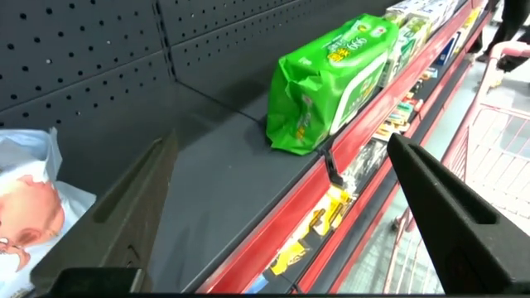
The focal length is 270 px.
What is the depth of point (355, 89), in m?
0.293
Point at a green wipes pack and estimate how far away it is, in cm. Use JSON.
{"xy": [328, 74], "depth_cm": 25.3}
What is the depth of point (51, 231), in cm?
20.5
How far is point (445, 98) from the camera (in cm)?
169.2
